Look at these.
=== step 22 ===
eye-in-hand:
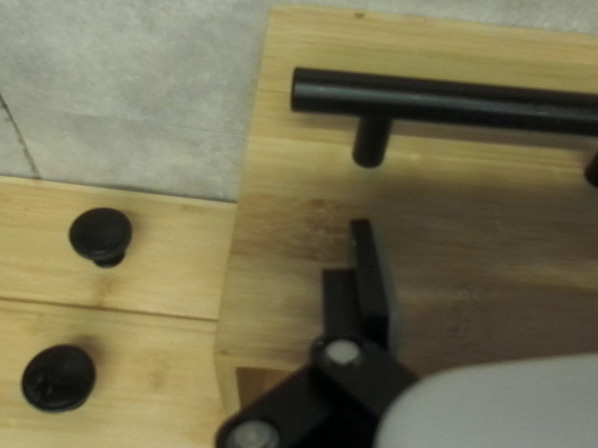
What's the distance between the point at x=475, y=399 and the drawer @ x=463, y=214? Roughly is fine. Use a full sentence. In the real scene, the point at x=475, y=399 and the drawer @ x=463, y=214 are separated by 11 cm, point to point.
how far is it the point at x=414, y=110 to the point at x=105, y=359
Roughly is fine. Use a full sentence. The point at x=414, y=110 and the point at x=105, y=359 are 21 cm apart.
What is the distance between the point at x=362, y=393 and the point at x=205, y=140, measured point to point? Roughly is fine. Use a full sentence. A straight line from the point at x=362, y=393 to the point at x=205, y=140 would be 23 cm long.
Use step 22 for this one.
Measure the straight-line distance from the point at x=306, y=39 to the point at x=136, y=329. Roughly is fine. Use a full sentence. The vector from the point at x=306, y=39 to the point at x=136, y=329 has a length of 18 cm.
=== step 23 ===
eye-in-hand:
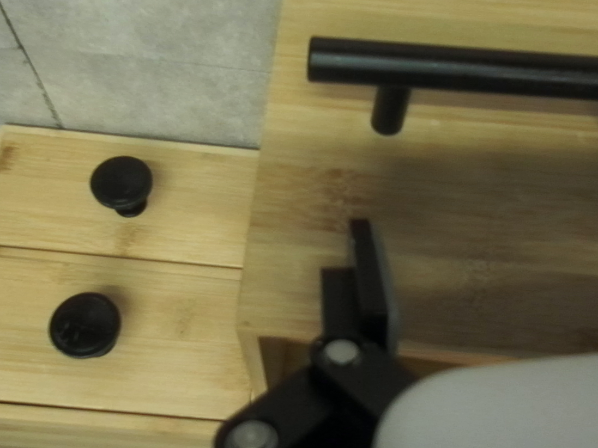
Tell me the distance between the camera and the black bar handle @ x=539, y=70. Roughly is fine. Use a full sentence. The range from the camera to the black bar handle @ x=539, y=70 is 16 cm.
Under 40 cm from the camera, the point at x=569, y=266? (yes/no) yes
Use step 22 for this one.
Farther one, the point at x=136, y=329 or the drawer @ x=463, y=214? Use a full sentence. When the point at x=136, y=329 and the drawer @ x=463, y=214 are compared by camera distance, the farther is the point at x=136, y=329.
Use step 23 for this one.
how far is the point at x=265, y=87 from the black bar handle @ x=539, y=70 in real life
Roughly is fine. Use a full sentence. The distance separating the black bar handle @ x=539, y=70 and the point at x=265, y=87 is roughly 17 cm.
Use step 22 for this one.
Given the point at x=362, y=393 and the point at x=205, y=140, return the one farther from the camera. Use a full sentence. Between the point at x=362, y=393 and the point at x=205, y=140, the greater distance from the camera belongs to the point at x=205, y=140.
